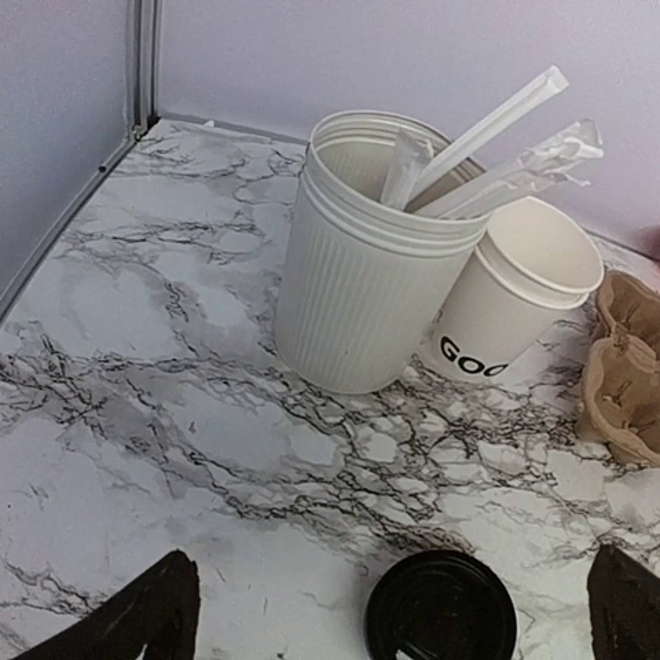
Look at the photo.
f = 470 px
Query: how far is the hand from the black lid at the finger tips
(A) 35 cm (B) 18 cm
Result: (B)
Query: How far across, left or right, is the lidless white cup at (491, 308) from the jaws?
(A) 6 cm to the right (B) 6 cm to the left
Result: (A)
Query: What's the forward offset of the lidless white cup at (491, 308) from the fingertips along the tool axis?
(A) 12 cm (B) 20 cm (C) 34 cm (D) 57 cm
Result: (B)
